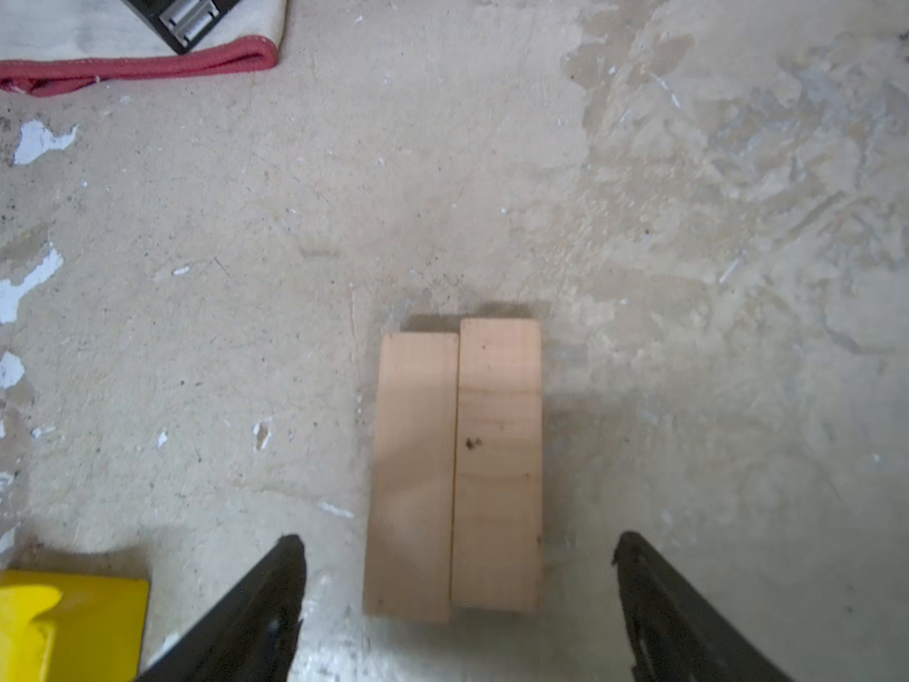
Q: If the yellow arch block at column 47, row 637 rolls and bumps the plain tan wooden block at column 498, row 436, does the plain tan wooden block at column 498, row 436 get pushed right or left as the camera sees it?
A: right
Q: Measured horizontally, which side edge of the photo is a longer distance from the yellow arch block at column 47, row 637: right or left?
A: right
